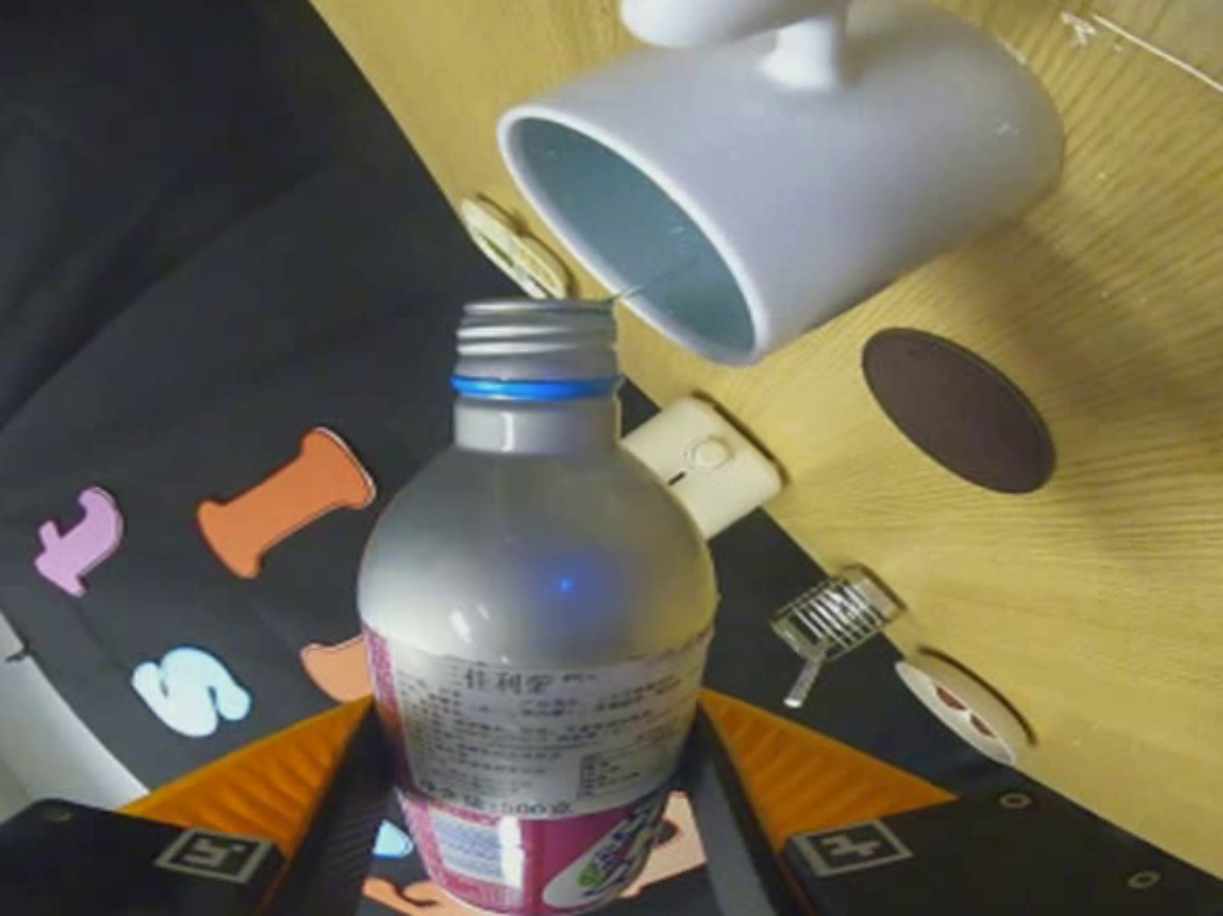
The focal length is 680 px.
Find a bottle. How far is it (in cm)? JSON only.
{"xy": [538, 588], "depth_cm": 9.7}
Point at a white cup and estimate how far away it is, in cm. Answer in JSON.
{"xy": [759, 166], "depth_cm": 6.8}
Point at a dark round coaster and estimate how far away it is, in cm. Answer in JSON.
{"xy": [956, 406], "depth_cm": 20.3}
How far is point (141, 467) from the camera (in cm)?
99.6
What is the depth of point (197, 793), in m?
0.093
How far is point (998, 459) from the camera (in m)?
0.200
